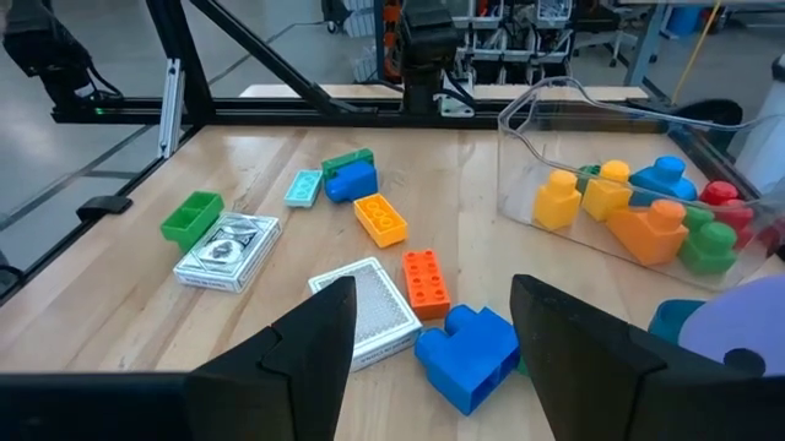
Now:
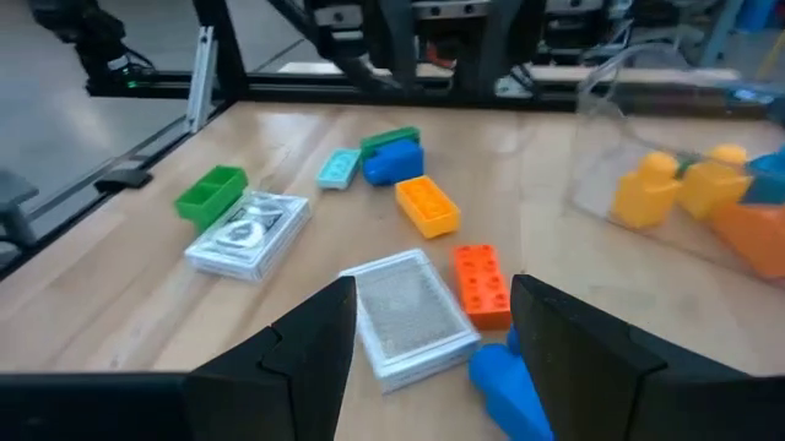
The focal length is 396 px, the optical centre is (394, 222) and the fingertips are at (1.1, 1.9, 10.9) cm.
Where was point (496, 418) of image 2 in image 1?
[436, 385]
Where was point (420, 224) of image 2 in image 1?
[374, 236]
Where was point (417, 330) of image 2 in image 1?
[374, 321]
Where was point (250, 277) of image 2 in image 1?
[232, 288]
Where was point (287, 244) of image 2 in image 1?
[262, 258]
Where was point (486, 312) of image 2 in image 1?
[427, 305]
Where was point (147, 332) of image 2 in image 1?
[146, 340]
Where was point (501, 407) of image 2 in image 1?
[438, 375]
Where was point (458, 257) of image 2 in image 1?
[405, 262]
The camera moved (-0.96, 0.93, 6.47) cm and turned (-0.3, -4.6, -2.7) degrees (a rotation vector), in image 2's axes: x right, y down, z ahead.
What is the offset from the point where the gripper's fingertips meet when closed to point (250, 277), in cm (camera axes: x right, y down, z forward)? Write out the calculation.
Match in image 1: (232, 288)
Lens distortion: small
Corrected for the turn = (232, 288) rotated by (0.3, 4.6, 2.7) degrees = (265, 277)
Shift in x = 265 - 250 = 15 px
Pixels from centre = 265 - 394 = -129 px
Depth = (focal length * move right - pixels from centre * move ahead) / shift = (396 * (-0.96) - (-129) * 6.47) / 15 = (-380.16 - (-834.63)) / 15 = 454.47 / 15 = 30.3 cm
Right of the camera = (x - centre x) * depth / focal length = (250 - 394) * 30.3 / 396 = -11.0 cm
Down from the camera = (y - centre y) * depth / focal length = (277 - 222) * 30.3 / 396 = 4.2 cm
Offset = (right, down, depth) - fingertips = (-11.0, 4.2, 30.3) - (1.1, 1.9, 10.9) = (-12.1, 2.3, 19.4) cm
Would closing now pinch that exact spot? no
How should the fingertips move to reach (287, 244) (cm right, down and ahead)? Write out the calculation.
Match in image 1: (262, 258)
Lens distortion: small
Corrected for the turn = (262, 258) rotated by (0.3, 4.6, 2.7) degrees = (295, 250)
Shift in x = 295 - 287 = 8 px, too small to triangulate
Estimated depth ≈ 34.0 cm
Right of the camera = (x - centre x) * depth / focal length = (287 - 394) * 34.0 / 396 = -9.2 cm
Down from the camera = (y - centre y) * depth / focal length = (244 - 222) * 34.0 / 396 = 1.9 cm
Offset = (right, down, depth) - fingertips = (-9.2, 1.9, 34.0) - (1.1, 1.9, 10.9) = (-10.3, 0.0, 23.1) cm
Would closing now pinch that exact spot? no
